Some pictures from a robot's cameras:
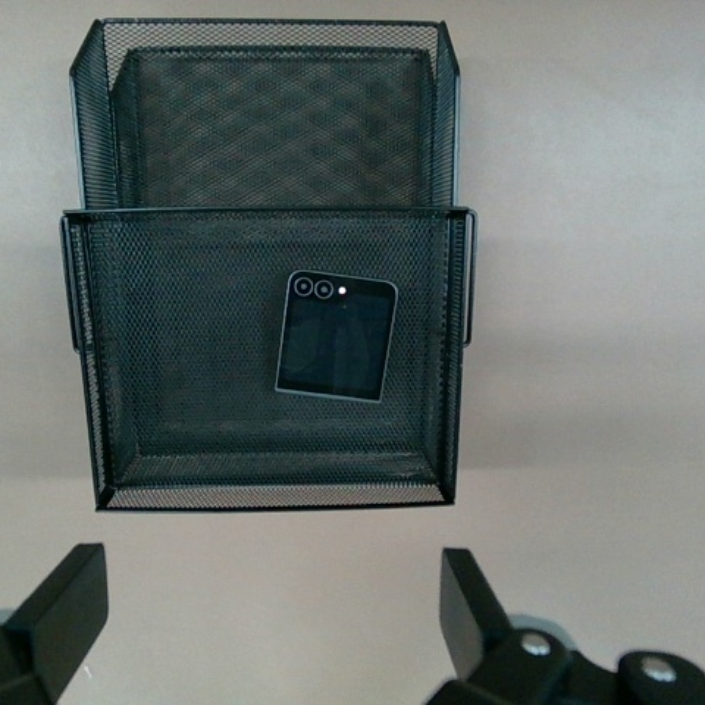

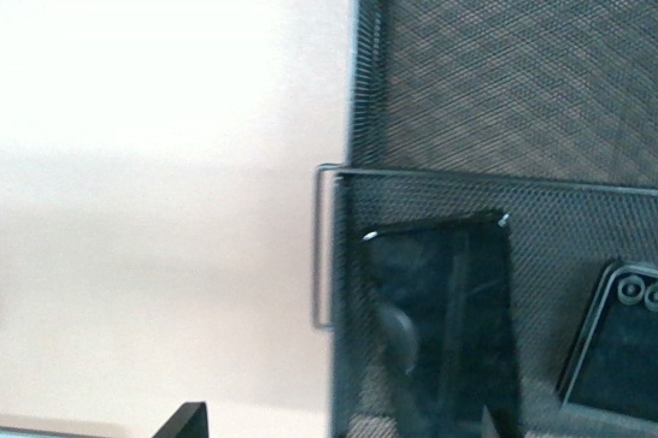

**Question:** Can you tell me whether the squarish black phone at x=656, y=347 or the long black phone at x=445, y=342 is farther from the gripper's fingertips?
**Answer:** squarish black phone

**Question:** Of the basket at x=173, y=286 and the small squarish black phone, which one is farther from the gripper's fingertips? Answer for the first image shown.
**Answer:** basket

